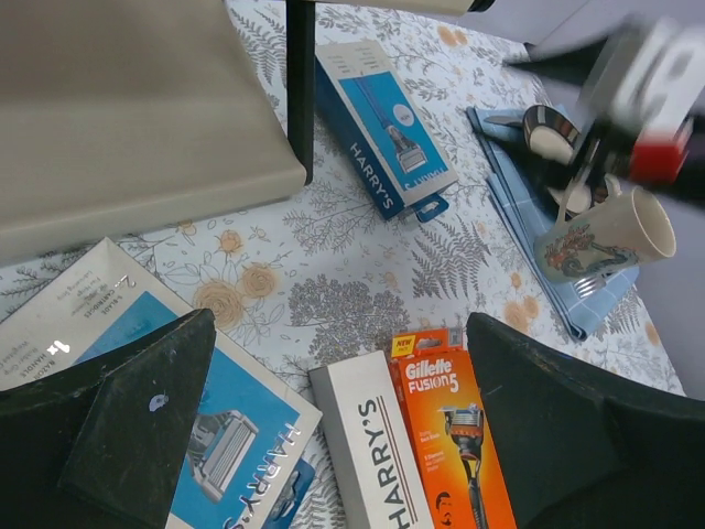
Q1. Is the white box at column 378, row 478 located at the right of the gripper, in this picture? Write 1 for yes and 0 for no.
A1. 1

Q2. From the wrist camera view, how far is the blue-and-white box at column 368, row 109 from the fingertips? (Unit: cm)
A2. 35.1 cm.

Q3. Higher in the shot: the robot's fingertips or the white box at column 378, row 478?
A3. The robot's fingertips.

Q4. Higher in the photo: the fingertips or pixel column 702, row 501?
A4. The fingertips.

